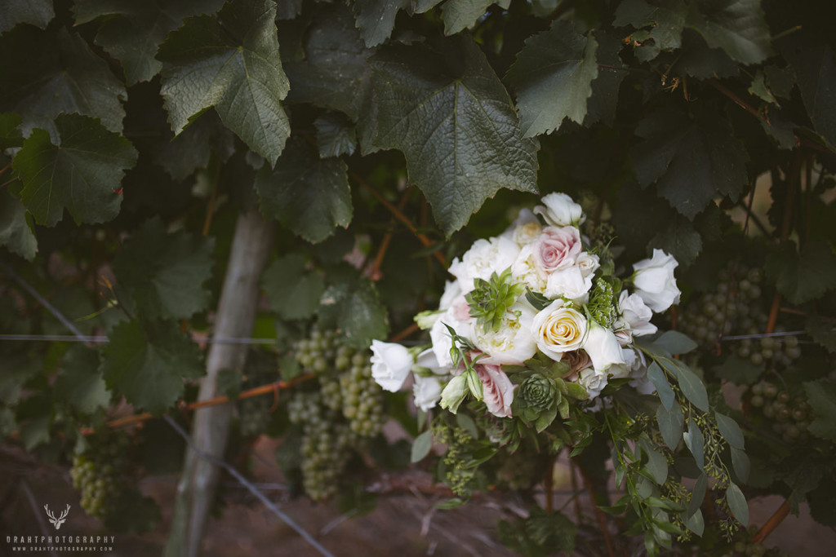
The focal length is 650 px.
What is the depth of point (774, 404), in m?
0.672
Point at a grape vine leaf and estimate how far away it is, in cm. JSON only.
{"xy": [451, 126], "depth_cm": 61.8}
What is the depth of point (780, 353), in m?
0.682
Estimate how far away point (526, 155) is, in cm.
59.9
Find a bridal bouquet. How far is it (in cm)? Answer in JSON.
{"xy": [534, 321], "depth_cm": 56.8}
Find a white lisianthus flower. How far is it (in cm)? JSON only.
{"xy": [484, 260], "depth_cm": 63.5}
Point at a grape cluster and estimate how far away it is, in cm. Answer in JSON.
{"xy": [333, 409], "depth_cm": 86.3}
